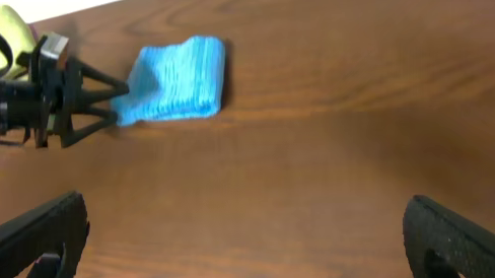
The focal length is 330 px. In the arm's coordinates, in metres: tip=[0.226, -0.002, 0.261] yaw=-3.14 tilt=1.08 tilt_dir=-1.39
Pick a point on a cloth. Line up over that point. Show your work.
Cloth: at (177, 73)
Spot straight below the gripper: below the image
Error right in the image ≈ -0.179 m
Error up in the image ≈ 0.280 m
Image right, in the arm's axes = (cos(yaw), sin(yaw)) = (cos(-3.14), sin(-3.14)) = (-1.000, -0.002)
Image up, in the arm's axes = (-sin(yaw), cos(yaw)) = (0.002, -1.000)
Move = error right × image right + error up × image up = -0.179 × (-1.000, -0.002) + 0.280 × (0.002, -1.000) = (0.180, -0.280) m
Target = tip + move = (0.226, -0.002) + (0.180, -0.280) = (0.406, -0.282) m
Distance to move = √(0.180² + (-0.280)²) = 0.333 m
Lined up before moving (within 0.02 m)? 0.333 ≥ 0.02, so no
